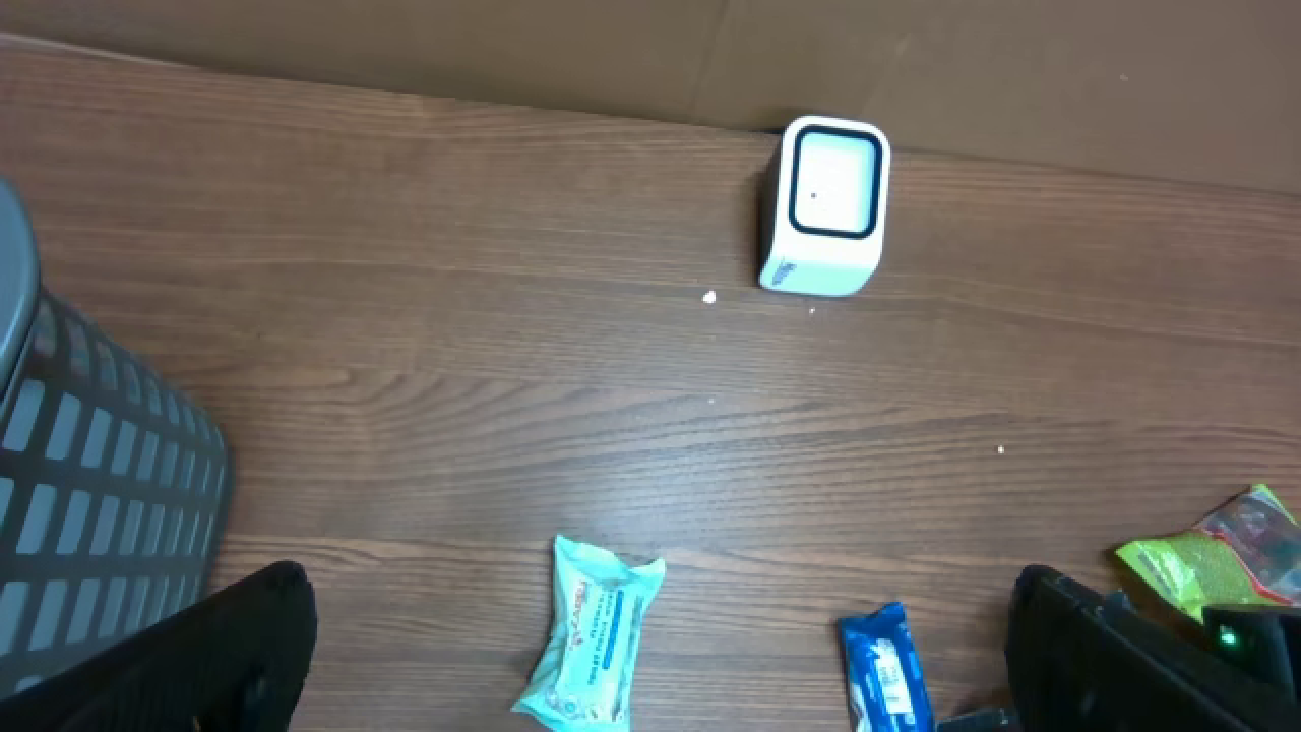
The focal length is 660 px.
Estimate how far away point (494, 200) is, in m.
0.552
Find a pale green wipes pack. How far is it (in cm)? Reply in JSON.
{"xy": [576, 698], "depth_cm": 41.8}
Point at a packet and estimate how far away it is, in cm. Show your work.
Position in the image: (883, 667)
Edge pixels: (847, 678), (919, 665)
Span in the image = √((919 − 847)² + (678 − 665)²) = 73 px
Physical span ≈ 5.2 cm
Distance from the camera = focal length × physical span ÷ span in the image = 660 × 5.2 ÷ 73 = 47.0 cm
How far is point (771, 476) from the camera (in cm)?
51.7
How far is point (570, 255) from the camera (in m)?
0.547
